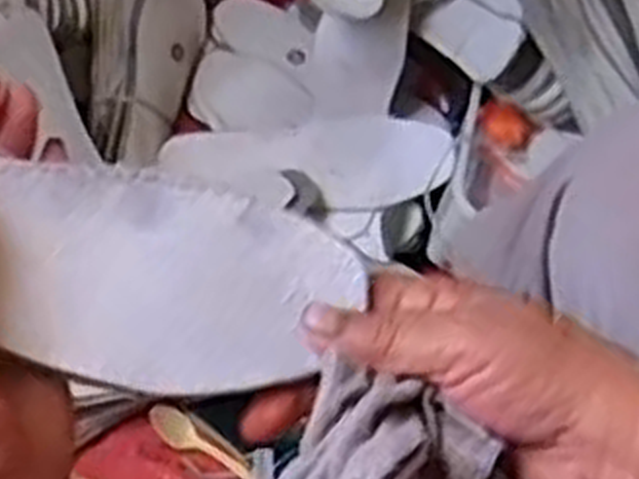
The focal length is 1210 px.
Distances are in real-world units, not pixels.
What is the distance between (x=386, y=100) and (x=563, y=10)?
0.516 feet

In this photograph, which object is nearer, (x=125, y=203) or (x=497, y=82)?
(x=125, y=203)

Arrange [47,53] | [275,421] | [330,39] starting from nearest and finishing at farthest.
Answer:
1. [275,421]
2. [47,53]
3. [330,39]

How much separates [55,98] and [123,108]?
0.09 metres

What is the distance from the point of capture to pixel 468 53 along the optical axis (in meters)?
0.90

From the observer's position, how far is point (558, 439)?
395mm

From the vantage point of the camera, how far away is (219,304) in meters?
0.40

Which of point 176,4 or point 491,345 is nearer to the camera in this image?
point 491,345

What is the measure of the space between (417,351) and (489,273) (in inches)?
13.39

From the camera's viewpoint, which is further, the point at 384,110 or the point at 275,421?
the point at 384,110

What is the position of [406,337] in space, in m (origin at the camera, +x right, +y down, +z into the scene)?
(0.028, 0.032, 0.402)

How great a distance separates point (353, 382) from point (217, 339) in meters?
0.05

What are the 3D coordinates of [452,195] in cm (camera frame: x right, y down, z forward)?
(9.5, -3.2, 88.2)

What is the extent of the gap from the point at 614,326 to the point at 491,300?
97 mm

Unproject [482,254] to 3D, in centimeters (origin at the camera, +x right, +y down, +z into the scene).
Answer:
(9.9, 0.8, 75.7)

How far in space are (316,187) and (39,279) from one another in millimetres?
581

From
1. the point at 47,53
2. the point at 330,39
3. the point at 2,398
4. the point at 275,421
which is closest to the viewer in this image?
the point at 2,398

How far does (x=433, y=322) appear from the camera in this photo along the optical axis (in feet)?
1.32

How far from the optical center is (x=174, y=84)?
3.236 ft

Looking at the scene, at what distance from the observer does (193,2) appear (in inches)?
39.77

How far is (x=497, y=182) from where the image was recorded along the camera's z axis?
0.91 metres

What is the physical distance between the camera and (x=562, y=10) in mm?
860

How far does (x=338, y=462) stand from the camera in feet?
1.22
